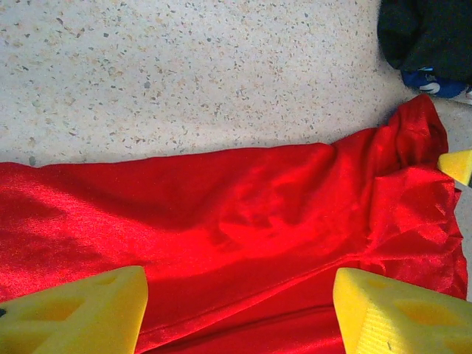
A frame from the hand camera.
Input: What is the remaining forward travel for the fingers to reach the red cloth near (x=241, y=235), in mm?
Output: Approx. 107 mm
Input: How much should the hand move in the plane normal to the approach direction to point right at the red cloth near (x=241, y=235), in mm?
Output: Right 1 mm and down 66 mm
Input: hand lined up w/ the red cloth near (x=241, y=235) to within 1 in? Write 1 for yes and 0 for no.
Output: 0
